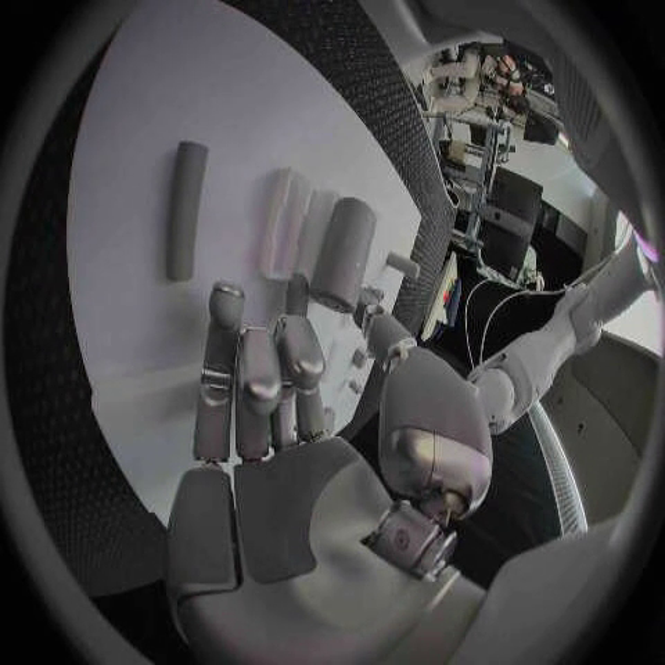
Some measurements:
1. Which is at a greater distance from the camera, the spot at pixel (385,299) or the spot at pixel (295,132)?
the spot at pixel (385,299)
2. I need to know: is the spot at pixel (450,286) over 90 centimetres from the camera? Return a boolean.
true
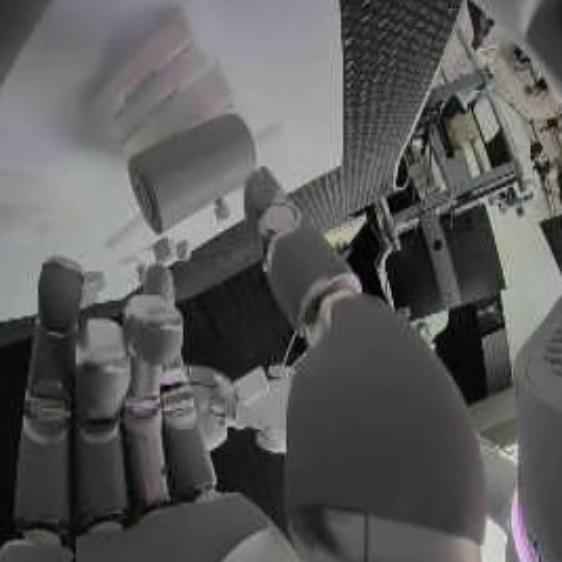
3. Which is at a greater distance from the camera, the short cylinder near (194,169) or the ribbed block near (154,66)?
the short cylinder
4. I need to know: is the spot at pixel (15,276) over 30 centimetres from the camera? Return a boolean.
false
